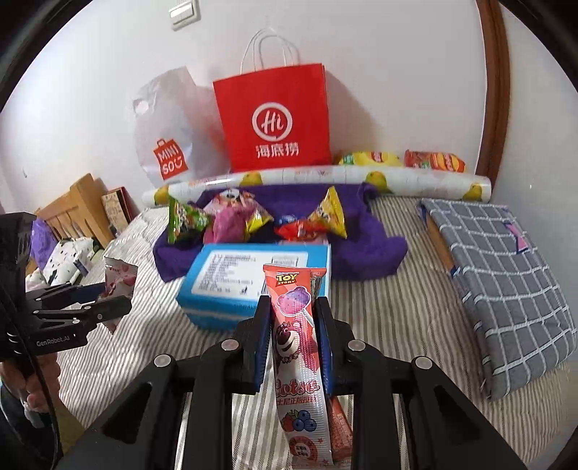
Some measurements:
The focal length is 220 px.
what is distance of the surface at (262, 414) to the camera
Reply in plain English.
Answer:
The depth is 0.159 m.
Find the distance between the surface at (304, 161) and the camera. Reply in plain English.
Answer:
0.452 m from the camera.
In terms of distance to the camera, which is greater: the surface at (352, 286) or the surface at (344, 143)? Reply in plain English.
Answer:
Looks like the surface at (344, 143).
